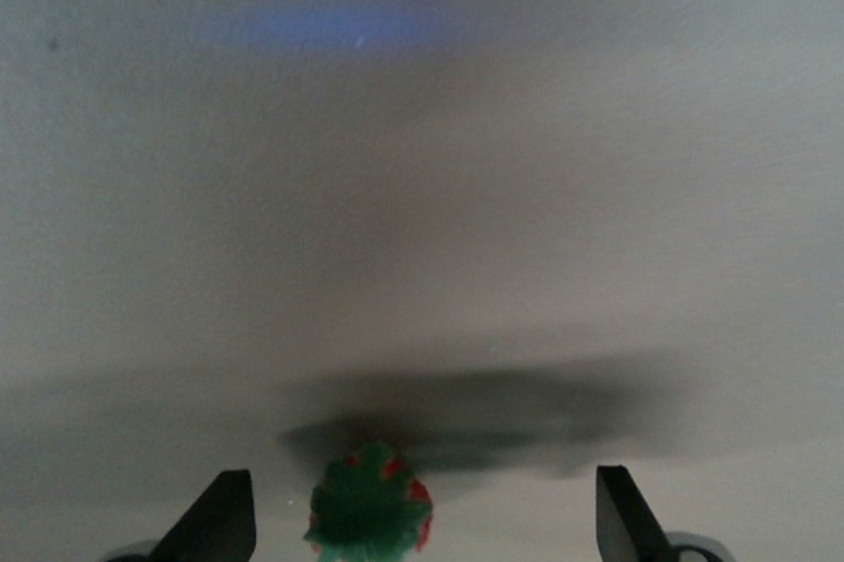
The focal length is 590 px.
Measured sideways from the fingers, the position of the strawberry is 14 millimeters left.
The distance from the camera to the strawberry is 146 millimeters.
